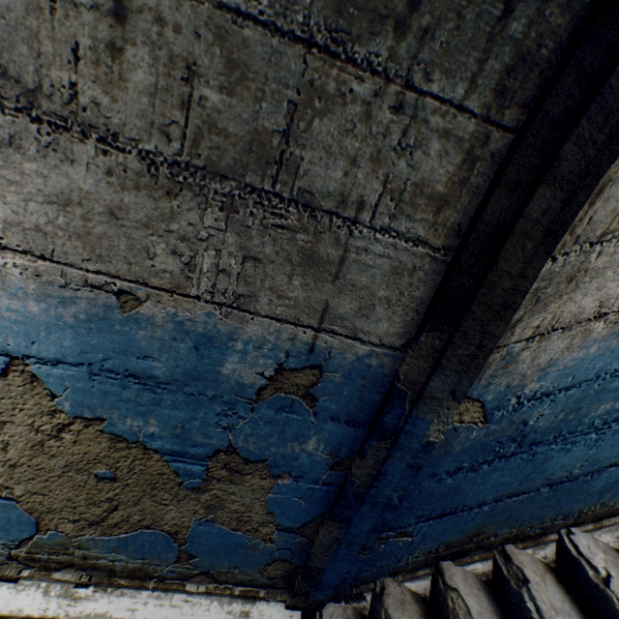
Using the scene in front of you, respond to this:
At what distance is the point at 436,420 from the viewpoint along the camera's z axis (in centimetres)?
112

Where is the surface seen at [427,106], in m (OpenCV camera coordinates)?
(0.29, -0.49, 0.75)

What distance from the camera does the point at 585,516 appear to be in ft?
4.82

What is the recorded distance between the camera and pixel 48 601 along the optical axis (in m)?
1.33

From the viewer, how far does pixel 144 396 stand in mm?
1032

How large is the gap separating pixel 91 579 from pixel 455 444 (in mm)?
1676

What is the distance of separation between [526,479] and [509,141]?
1.35 metres

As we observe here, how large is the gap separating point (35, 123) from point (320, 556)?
71.1 inches

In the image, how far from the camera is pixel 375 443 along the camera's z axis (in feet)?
3.74

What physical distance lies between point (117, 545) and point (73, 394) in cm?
78

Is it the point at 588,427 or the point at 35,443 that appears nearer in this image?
the point at 35,443

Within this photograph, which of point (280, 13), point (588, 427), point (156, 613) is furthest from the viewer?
point (156, 613)

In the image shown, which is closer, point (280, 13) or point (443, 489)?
point (280, 13)

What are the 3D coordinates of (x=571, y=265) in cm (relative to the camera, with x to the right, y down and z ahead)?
(81, -14, 96)

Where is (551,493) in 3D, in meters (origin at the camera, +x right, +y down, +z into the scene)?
(1.08, 0.82, 1.38)

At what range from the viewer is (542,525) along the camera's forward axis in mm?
1473

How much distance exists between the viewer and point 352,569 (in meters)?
1.43

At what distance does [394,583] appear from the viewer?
1.52 metres

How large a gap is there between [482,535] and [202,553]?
1.30 m

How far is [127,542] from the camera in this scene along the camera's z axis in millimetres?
1307

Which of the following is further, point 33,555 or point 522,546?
point 522,546

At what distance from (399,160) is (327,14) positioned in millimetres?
341

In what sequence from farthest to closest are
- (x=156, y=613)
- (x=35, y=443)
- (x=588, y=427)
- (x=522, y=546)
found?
(x=522, y=546), (x=156, y=613), (x=588, y=427), (x=35, y=443)
